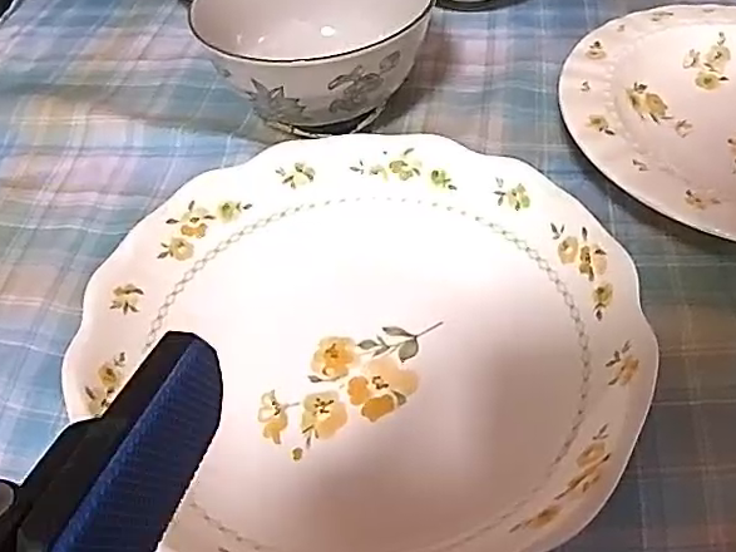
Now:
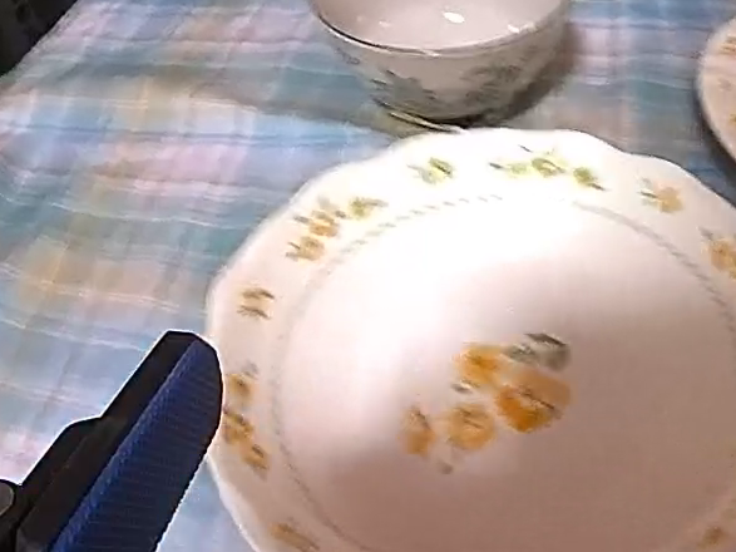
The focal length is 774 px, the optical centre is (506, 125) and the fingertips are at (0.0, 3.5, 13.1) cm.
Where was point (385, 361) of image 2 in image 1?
[245, 353]
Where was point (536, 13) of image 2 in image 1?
[397, 24]
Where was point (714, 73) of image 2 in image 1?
[575, 77]
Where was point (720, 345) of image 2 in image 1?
[563, 334]
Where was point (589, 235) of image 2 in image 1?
[442, 232]
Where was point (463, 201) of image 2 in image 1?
[325, 203]
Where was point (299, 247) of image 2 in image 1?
[169, 248]
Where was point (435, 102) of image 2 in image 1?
[303, 110]
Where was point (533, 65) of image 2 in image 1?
[396, 74]
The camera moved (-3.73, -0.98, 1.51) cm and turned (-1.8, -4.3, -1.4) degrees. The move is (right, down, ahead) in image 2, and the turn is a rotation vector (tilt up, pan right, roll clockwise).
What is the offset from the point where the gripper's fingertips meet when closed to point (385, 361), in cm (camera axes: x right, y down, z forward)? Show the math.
Same point in image 1: (245, 353)
Lens distortion: too large to triangulate
Estimated depth: about 27.6 cm
Right of the camera: about -4.5 cm
Down from the camera: about 8.8 cm
Offset = (right, down, depth) - fingertips = (-4.5, 8.8, 27.6) - (0.0, 3.5, 13.1) = (-4.5, 5.3, 14.5) cm
Between the fingers? no
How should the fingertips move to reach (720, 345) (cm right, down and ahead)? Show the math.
Same point in image 1: (563, 334)
Lens distortion: too large to triangulate
Estimated depth: about 27.0 cm
Right of the camera: about 7.9 cm
Down from the camera: about 8.1 cm
Offset = (right, down, depth) - fingertips = (7.9, 8.1, 27.0) - (0.0, 3.5, 13.1) = (7.9, 4.6, 13.9) cm
Between the fingers? no
